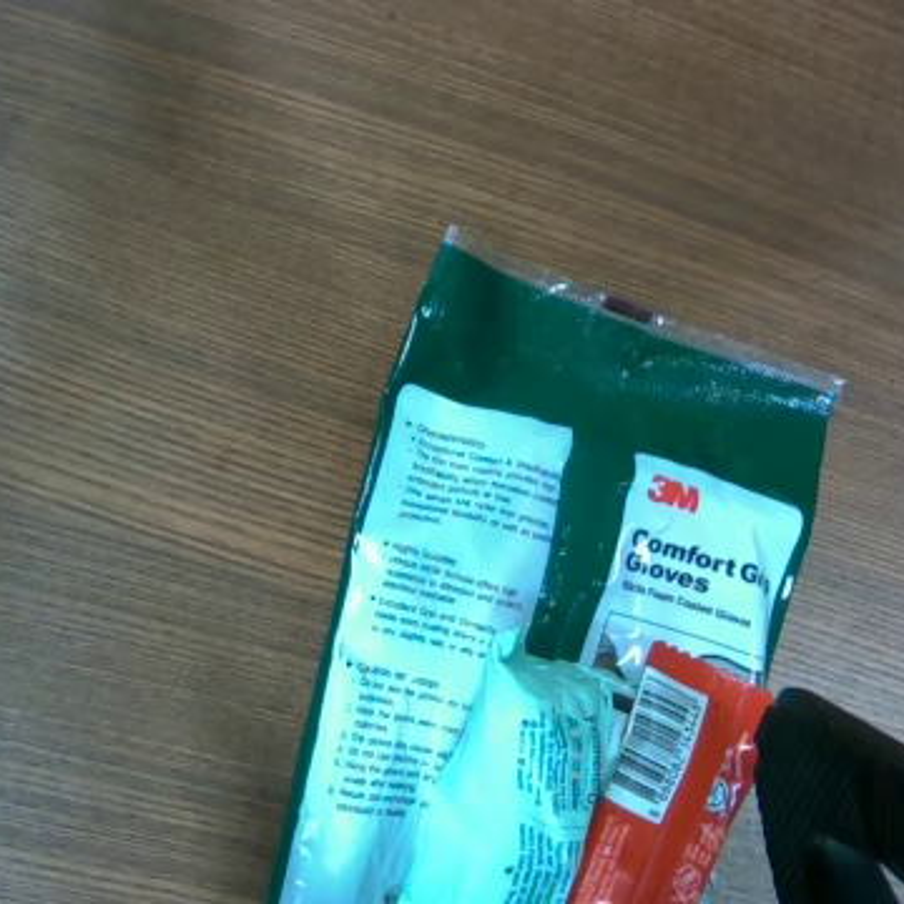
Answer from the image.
From what the wrist cam shows, up or down to be dead-on the red tube-like pack at pixel (686, 769)? Answer in a sentence.
Answer: In image space, the end effector points at the red tube-like pack at pixel (686, 769) after moving down.
left or right of the gripper, the green packet at pixel (586, 511)? Answer in a sentence.
Answer: The green packet at pixel (586, 511) is positioned to the gripper's right.
Depth of the green packet at pixel (586, 511) from the viewer? Answer in a sentence.
Answer: The estimated depth of the green packet at pixel (586, 511) from the camera is 230 millimeters.
Give the lateral move that would center the gripper on the red tube-like pack at pixel (686, 769). Answer in a sentence.
Answer: Seen from the wrist camera, the red tube-like pack at pixel (686, 769) is offset from the fingertips by 83 millimeters right.
